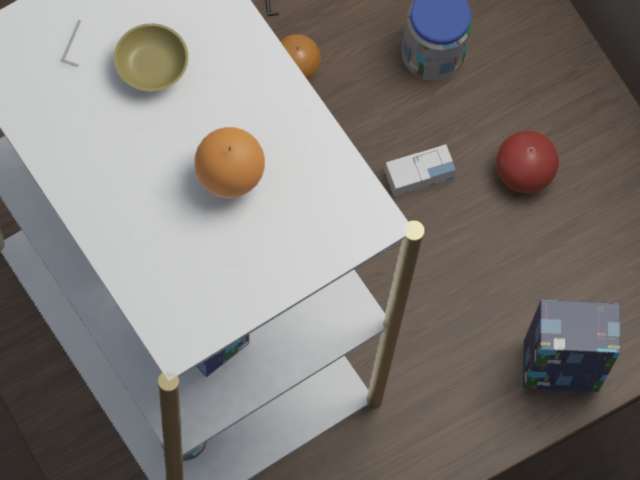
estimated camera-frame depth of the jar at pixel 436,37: 2.99 m
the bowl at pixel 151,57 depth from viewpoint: 2.41 m
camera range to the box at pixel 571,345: 2.81 m
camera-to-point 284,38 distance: 3.07 m
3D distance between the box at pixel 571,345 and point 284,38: 0.59 m
